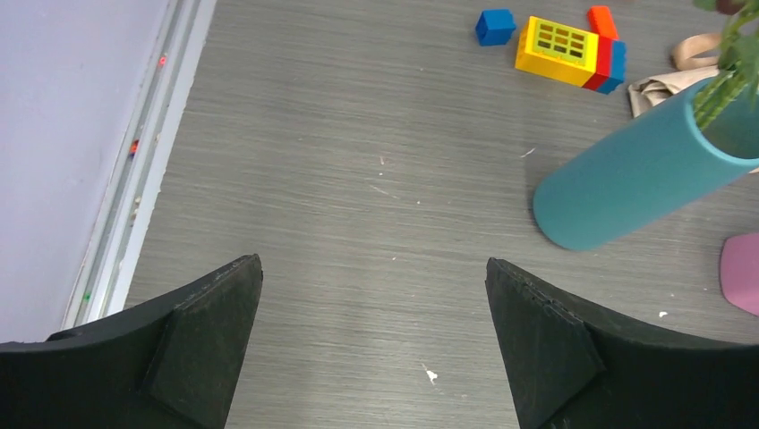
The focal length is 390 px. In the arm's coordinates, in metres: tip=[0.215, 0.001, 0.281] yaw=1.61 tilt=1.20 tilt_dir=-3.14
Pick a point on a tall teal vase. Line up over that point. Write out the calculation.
Tall teal vase: at (654, 165)
Where the gripper would land: (352, 316)
Gap right in the picture ≈ 0.223 m
Gap up in the picture ≈ 0.098 m
Picture right, in the arm's axes = (cos(yaw), sin(yaw)) = (cos(1.61), sin(1.61)) = (-0.039, 0.999)
Picture up, in the arm's axes = (-sin(yaw), cos(yaw)) = (-0.999, -0.039)
Move = gap right × picture right + gap up × picture up = 0.223 × (-0.039, 0.999) + 0.098 × (-0.999, -0.039) = (-0.107, 0.219) m
Target = tip + move = (0.215, 0.001) + (-0.107, 0.219) = (0.108, 0.220) m
Length of the move = √((-0.107)² + 0.219²) = 0.244 m
Lined up already (within 0.02 m)? 0.244 ≥ 0.02, so no
